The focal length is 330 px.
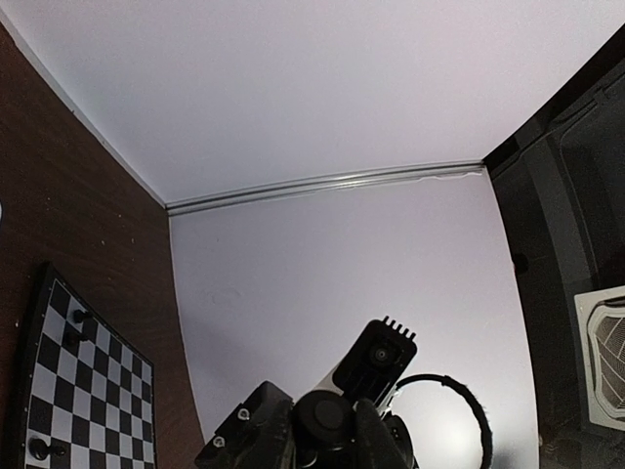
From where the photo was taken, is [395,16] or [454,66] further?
[454,66]

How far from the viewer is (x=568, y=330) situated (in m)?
2.128

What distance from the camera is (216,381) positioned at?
2.419 feet

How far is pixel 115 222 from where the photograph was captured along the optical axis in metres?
0.469

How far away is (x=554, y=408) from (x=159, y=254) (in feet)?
10.297

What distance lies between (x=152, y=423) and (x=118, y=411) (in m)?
0.102

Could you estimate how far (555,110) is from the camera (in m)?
2.141

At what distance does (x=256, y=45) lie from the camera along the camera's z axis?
38.9cm

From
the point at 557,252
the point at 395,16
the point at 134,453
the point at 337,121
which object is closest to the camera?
the point at 134,453

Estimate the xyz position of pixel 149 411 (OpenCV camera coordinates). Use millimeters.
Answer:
(-262, 256, 411)

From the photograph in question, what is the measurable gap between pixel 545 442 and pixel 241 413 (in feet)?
9.975

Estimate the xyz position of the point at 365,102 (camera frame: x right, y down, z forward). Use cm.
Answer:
(8.4, -26.7, 57.8)

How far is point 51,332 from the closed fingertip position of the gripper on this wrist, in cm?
31.1

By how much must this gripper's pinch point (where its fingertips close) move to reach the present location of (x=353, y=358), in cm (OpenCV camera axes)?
(1.8, 1.7, 10.1)

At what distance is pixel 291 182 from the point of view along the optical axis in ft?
2.847

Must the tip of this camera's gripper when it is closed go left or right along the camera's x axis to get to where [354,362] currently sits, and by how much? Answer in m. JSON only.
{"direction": "right", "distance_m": 0.020}

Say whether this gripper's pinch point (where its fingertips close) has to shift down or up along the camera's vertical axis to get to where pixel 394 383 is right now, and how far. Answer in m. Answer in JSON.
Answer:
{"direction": "down", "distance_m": 0.031}

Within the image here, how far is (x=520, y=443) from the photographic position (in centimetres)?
75.9

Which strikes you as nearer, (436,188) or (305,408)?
(305,408)

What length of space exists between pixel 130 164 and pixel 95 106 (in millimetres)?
196

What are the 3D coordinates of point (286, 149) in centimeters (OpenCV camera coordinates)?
(-7.6, -20.7, 69.6)

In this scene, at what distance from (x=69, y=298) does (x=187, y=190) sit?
0.515 metres

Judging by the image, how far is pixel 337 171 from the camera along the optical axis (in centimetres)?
86.6

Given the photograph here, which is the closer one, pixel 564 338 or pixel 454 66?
pixel 454 66

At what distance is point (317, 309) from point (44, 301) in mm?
637

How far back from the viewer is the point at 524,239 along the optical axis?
9.078ft

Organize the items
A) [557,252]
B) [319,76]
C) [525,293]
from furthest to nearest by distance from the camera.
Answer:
1. [525,293]
2. [557,252]
3. [319,76]
